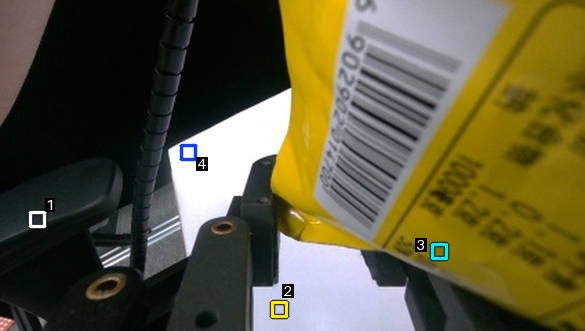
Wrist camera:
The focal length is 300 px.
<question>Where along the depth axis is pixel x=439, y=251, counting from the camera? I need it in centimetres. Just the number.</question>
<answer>5.2</answer>
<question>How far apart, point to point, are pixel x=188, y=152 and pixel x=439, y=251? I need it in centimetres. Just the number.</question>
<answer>34.3</answer>
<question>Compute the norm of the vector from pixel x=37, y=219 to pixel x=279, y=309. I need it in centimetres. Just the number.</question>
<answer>19.6</answer>
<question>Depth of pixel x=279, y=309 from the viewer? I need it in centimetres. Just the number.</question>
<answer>19.9</answer>
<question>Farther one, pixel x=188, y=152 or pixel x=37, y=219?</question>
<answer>pixel x=188, y=152</answer>
